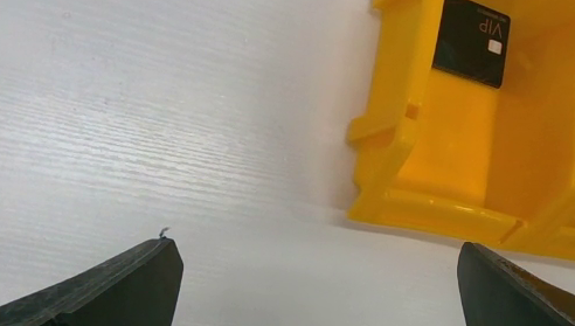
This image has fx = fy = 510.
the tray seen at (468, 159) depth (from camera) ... 0.337 m
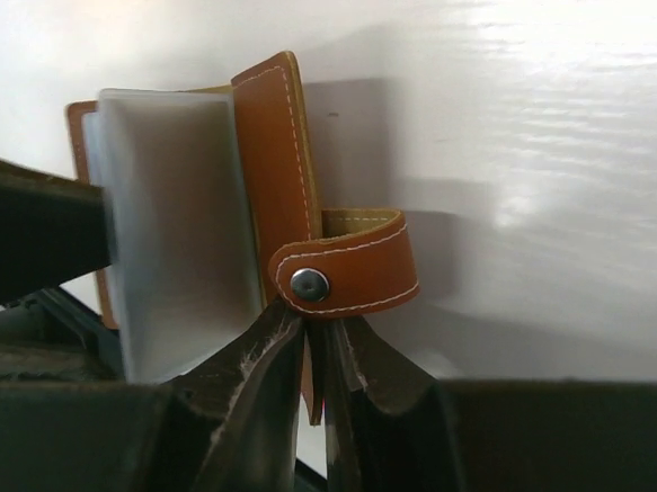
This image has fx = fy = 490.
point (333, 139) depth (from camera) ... 0.159 m
